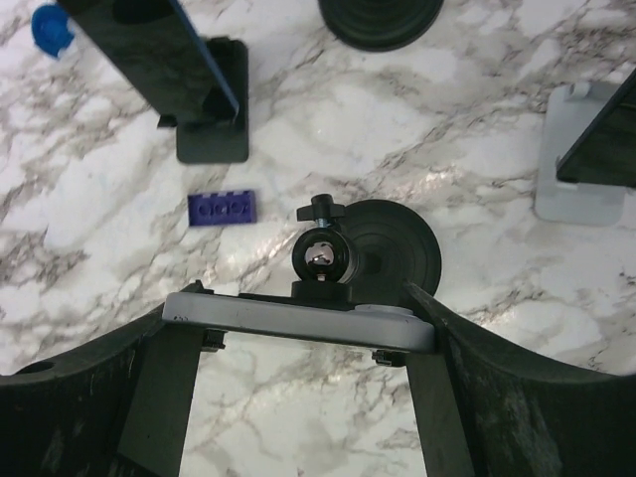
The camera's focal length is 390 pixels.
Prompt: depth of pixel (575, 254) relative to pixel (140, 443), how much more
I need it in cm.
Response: It's 23.6 cm deeper.

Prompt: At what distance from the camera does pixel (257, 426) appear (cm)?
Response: I'd estimate 37.7 cm.

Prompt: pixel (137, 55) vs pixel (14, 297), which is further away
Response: Pixel (14, 297) sits farther back.

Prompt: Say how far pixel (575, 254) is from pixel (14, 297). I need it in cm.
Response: Roughly 55.5 cm in a straight line.

